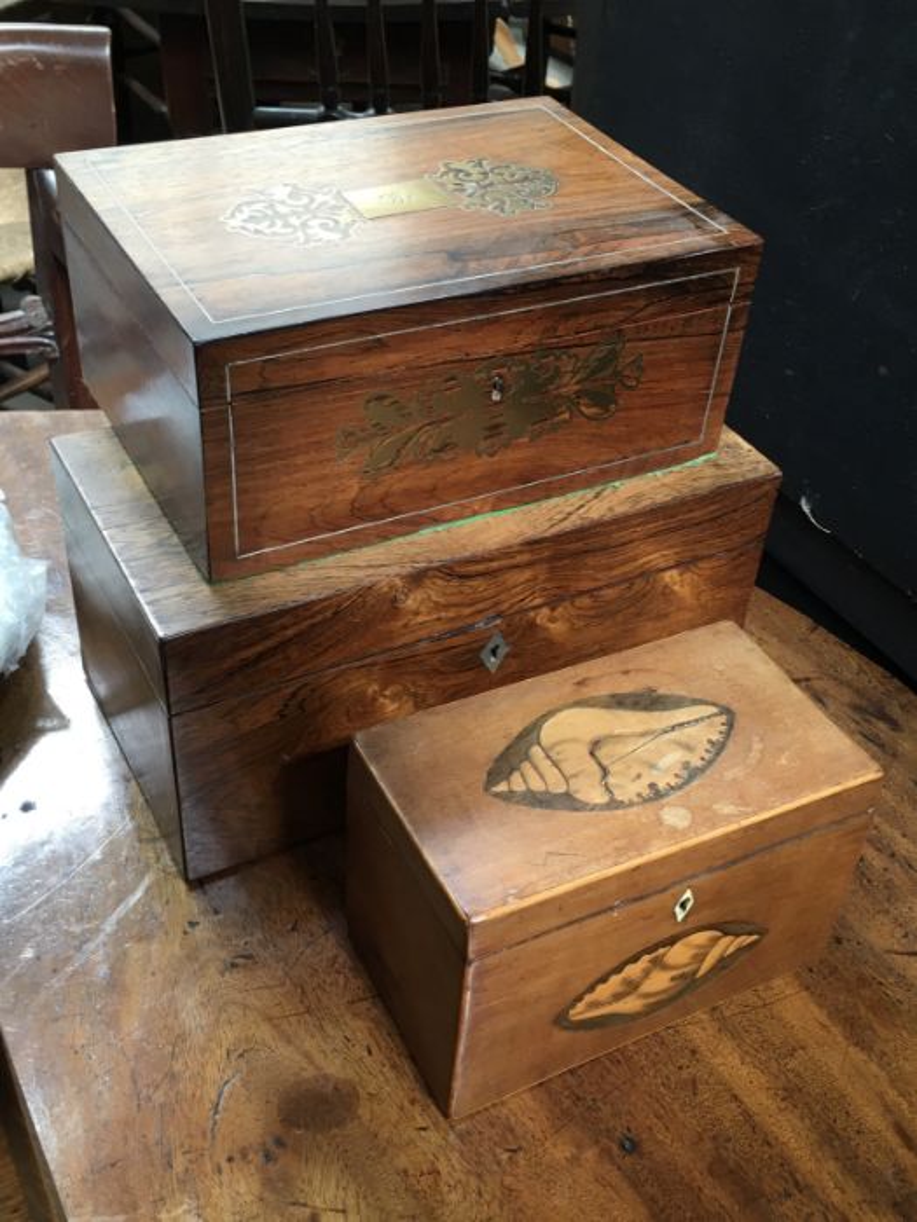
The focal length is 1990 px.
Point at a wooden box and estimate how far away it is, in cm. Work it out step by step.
Pixel: (369, 629)
Edges: (96, 692), (762, 535)
Size in the image = sqrt((762 - 96)^2 + (692 - 535)^2) = 684 px
Physical size ≈ 36.1 cm
Distance = focal length * physical size / size in the image = 1990 * 36.1 / 684 = 105.0 cm
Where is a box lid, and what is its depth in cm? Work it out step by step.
Pixel: (378, 213)
Edges: (68, 224), (744, 229)
Size in the image = sqrt((744 - 68)^2 + (229 - 224)^2) = 676 px
Physical size ≈ 34.9 cm
Distance = focal length * physical size / size in the image = 1990 * 34.9 / 676 = 102.7 cm
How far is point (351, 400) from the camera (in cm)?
96.7
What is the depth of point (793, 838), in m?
0.988
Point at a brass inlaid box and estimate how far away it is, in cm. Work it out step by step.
Pixel: (393, 323)
Edges: (84, 339), (750, 297)
Size in the image = sqrt((750 - 84)^2 + (339 - 297)^2) = 667 px
Physical size ≈ 33.9 cm
Distance = focal length * physical size / size in the image = 1990 * 33.9 / 667 = 101.1 cm
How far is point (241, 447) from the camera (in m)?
0.953
